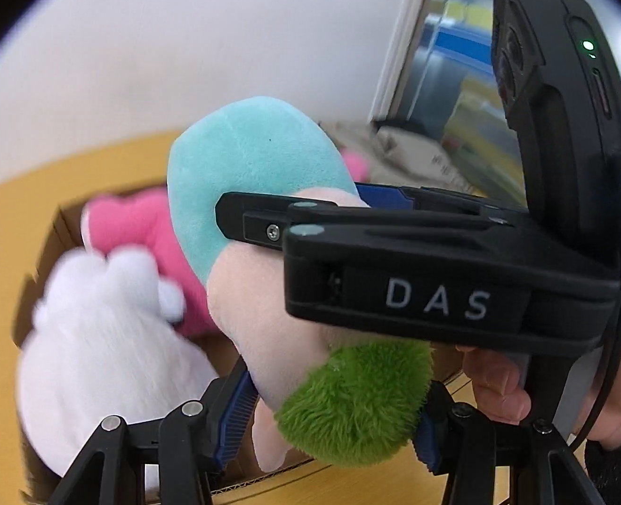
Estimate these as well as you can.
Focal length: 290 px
depth of the surface at (144, 383) (cm) = 16.0
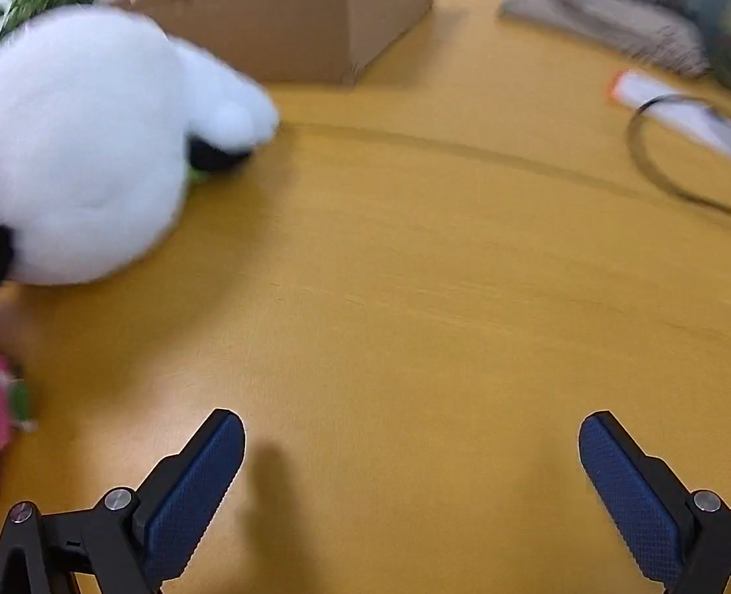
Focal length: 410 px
depth of the surface at (194, 489) (cm) = 8.1
